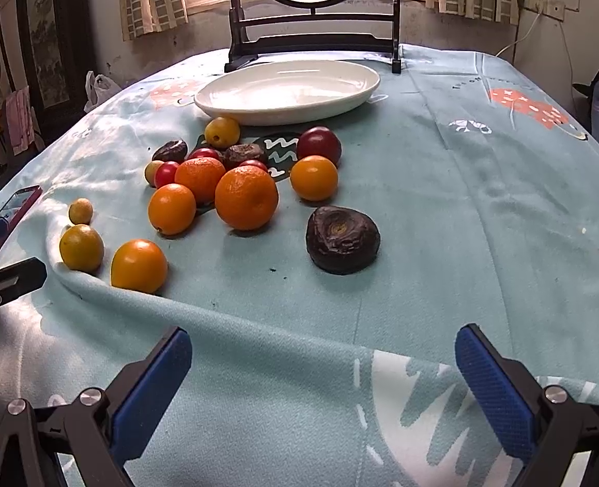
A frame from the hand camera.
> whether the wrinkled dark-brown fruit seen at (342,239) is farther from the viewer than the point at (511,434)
Yep.
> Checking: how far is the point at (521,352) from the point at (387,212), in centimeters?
13.7
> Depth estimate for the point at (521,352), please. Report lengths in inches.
5.2
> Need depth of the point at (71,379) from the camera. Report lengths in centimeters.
14.0
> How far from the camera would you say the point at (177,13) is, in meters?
1.015
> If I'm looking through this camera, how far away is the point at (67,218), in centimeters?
27.1
